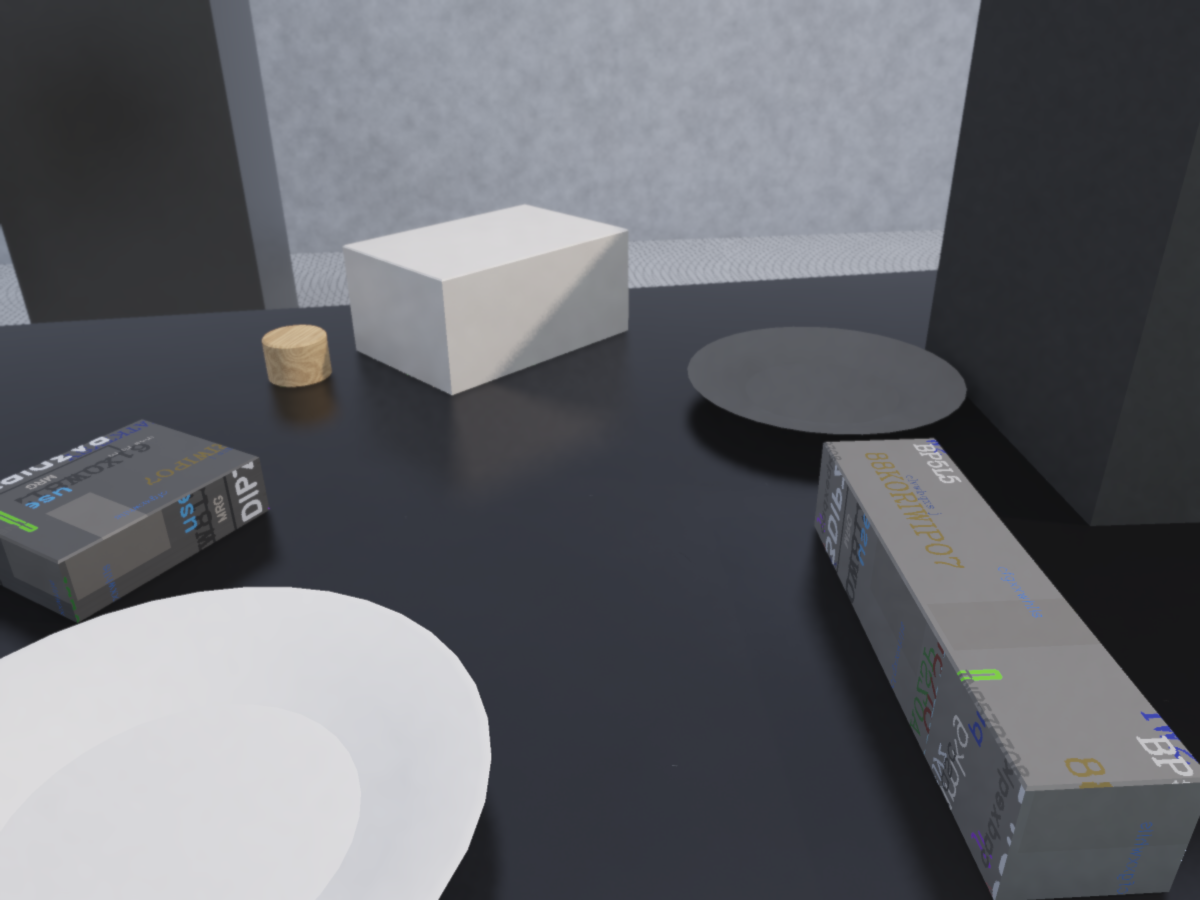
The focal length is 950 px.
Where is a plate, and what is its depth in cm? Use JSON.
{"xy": [826, 380], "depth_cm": 53.1}
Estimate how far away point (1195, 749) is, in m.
0.289
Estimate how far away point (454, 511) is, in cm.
41.7
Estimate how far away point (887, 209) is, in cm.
353.7
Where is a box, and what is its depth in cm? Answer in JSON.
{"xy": [487, 294], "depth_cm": 52.0}
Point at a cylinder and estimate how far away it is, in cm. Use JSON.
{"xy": [297, 356], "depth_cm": 53.0}
